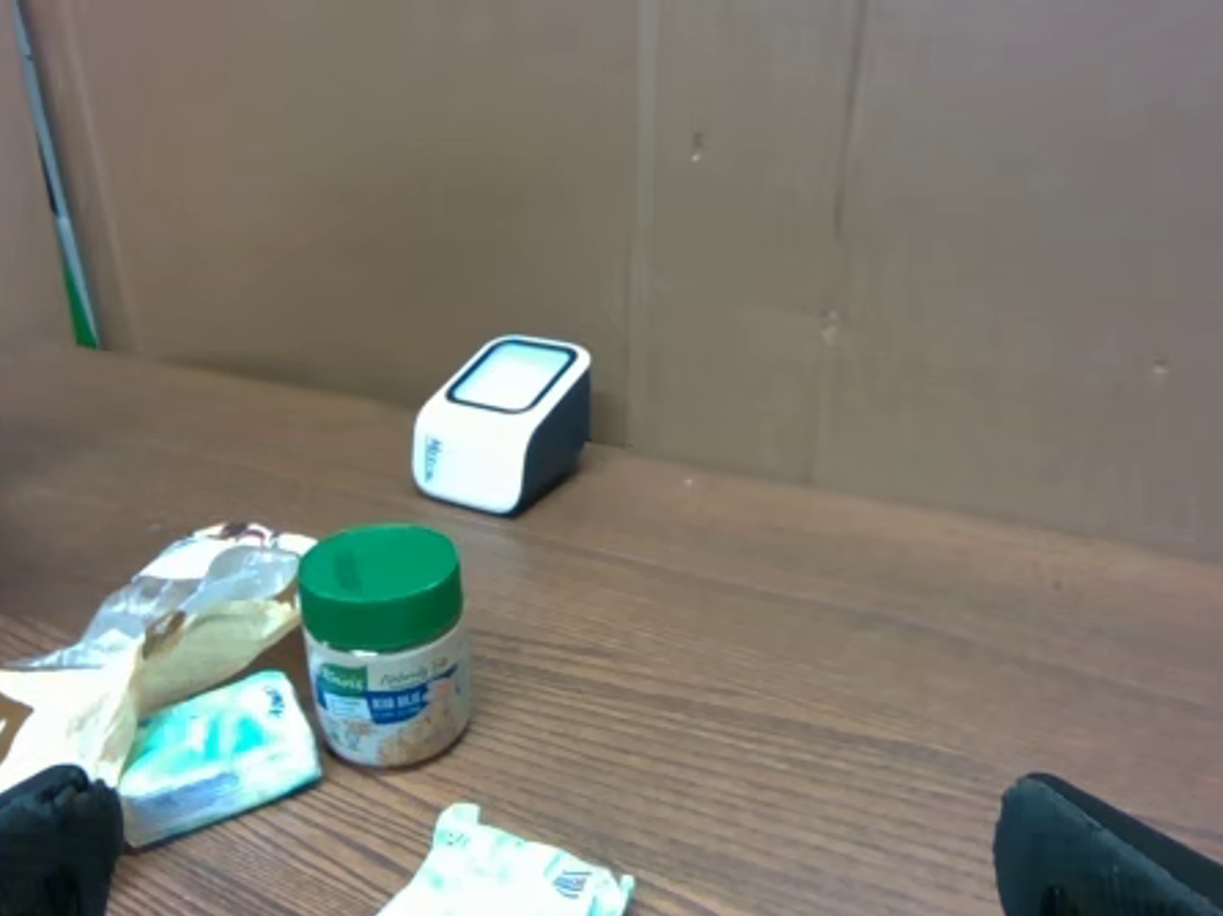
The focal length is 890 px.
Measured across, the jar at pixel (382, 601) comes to 6.4 centimeters.
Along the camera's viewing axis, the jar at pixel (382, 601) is 33.9 centimeters out.
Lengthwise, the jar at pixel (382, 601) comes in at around 9.8 centimeters.
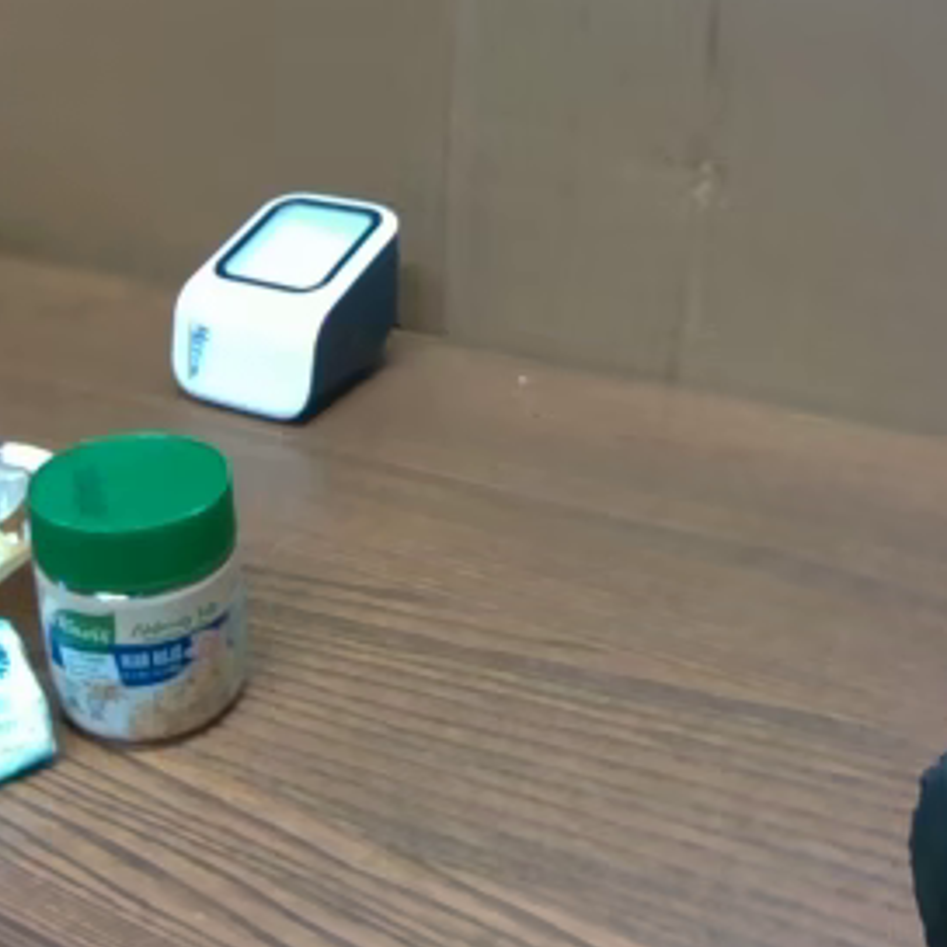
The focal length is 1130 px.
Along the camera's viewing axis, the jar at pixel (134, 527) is 34.1 centimeters out.
